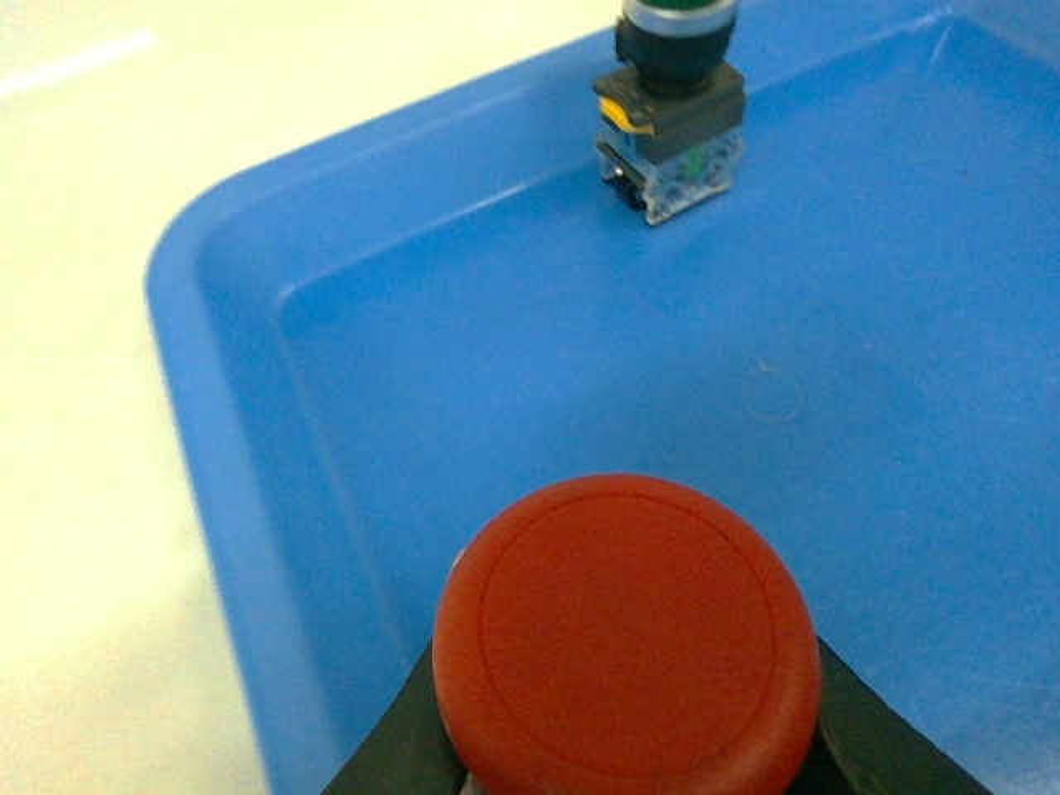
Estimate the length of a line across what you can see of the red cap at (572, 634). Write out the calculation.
True size: about 4.0 cm
Opposite edges: (434, 634), (815, 634)
Size in pixels = 815 - 434 = 381 px
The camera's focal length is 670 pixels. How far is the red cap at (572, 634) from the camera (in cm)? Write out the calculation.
Distance = focal length * true size / size in pixels = 670 * 4.0 / 381 = 7.0 cm
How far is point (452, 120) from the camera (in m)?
0.203
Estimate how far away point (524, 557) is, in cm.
7.3
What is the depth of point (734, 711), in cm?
6.3
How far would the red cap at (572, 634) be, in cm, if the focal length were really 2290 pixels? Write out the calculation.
Distance = focal length * true size / size in pixels = 2290 * 4.0 / 381 = 24.0 cm
